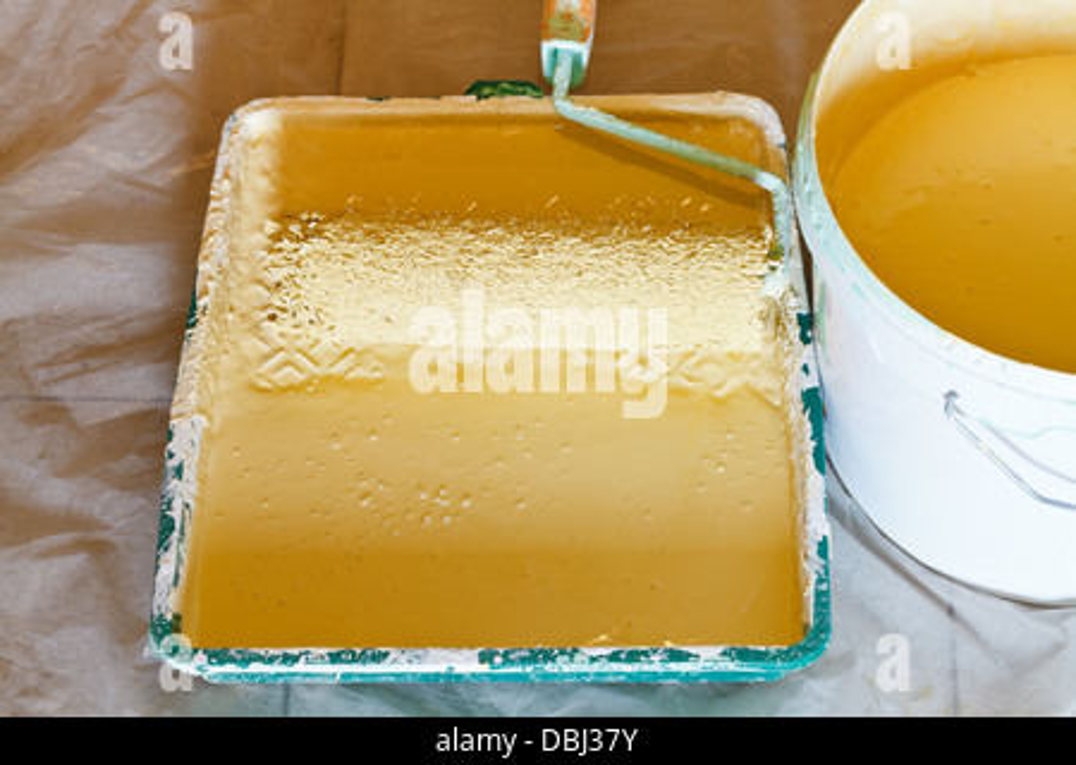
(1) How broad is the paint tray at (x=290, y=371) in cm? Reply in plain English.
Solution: It measures about 37.4 centimeters.
